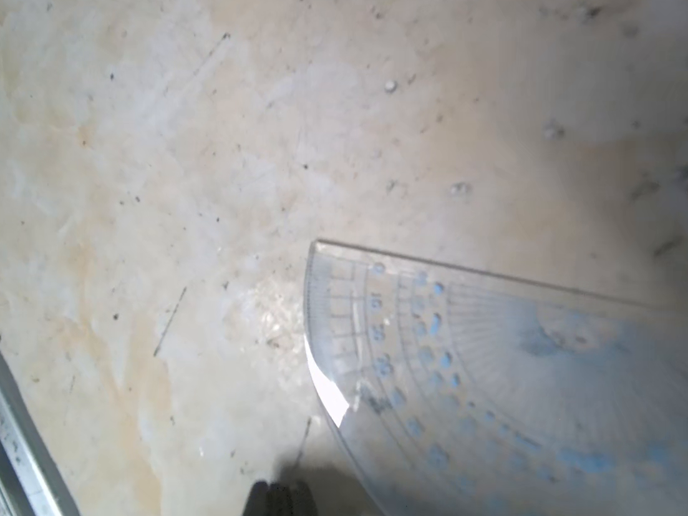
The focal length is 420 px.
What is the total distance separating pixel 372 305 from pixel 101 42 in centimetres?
10.3

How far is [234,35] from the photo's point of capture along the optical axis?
0.335ft

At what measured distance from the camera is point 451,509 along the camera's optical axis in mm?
89

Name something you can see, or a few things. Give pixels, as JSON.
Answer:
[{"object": "clear semicircular protractor", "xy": [566, 419]}]

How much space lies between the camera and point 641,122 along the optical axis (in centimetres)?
8.4

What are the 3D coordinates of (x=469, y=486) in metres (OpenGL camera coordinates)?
(0.024, -0.043, -0.088)

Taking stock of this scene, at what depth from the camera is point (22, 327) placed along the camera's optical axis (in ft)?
0.384

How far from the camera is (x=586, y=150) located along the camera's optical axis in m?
0.086

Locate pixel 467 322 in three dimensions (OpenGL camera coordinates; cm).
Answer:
(2.4, -1.2, -8.9)

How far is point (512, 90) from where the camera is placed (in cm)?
8.9

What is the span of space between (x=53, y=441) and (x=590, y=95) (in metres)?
0.156

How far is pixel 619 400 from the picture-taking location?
0.275ft

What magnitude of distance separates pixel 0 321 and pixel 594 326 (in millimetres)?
160

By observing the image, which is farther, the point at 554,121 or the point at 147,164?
the point at 147,164

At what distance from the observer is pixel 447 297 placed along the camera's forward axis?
9.0cm

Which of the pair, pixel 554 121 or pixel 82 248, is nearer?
pixel 554 121

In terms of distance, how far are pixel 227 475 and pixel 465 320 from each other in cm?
6.6
